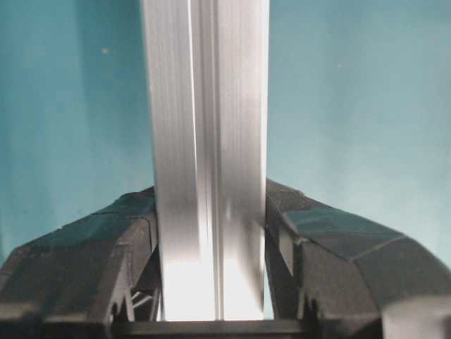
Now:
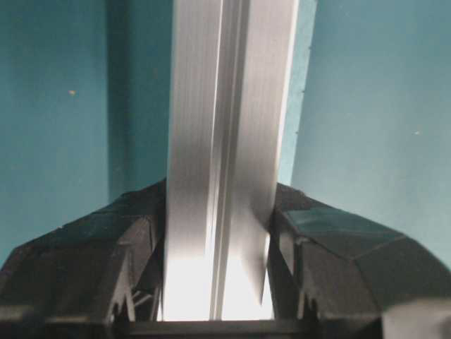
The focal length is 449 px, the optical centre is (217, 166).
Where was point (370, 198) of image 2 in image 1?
[312, 118]
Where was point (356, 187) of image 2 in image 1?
[302, 111]
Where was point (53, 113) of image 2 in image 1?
[102, 75]
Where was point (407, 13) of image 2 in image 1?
out of view
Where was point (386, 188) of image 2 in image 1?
[322, 110]
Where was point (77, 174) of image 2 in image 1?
[119, 115]
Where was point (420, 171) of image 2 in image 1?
[343, 97]
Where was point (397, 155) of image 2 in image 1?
[326, 86]
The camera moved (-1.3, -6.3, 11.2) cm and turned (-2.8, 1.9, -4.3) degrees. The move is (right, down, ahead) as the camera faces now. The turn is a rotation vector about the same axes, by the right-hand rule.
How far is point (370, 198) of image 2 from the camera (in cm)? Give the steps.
Match in image 1: (312, 118)
Lens distortion: small
Corrected for the turn = (312, 118) rotated by (2.8, -1.9, 4.3) degrees = (301, 103)
Disparity in y = 103 - 198 = -95 px
Pixels from centre = 103 - 166 = -63 px
Depth = (focal length · move down - pixels from centre · move ahead) / disparity = (449 · (-6.3) - (-63) · 11.2) / (-95) = (-2828.7 - (-705.6)) / (-95) = -2123.1 / (-95) = 22.3 cm
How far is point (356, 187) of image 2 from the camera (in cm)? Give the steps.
Match in image 1: (302, 111)
Lens distortion: small
Corrected for the turn = (302, 111) rotated by (2.8, -1.9, 4.3) degrees = (292, 95)
Disparity in y = 95 - 187 = -92 px
Pixels from centre = 95 - 166 = -71 px
Depth = (focal length · move down - pixels from centre · move ahead) / disparity = (449 · (-6.3) - (-71) · 11.2) / (-92) = (-2828.7 - (-795.2)) / (-92) = -2033.5 / (-92) = 22.1 cm
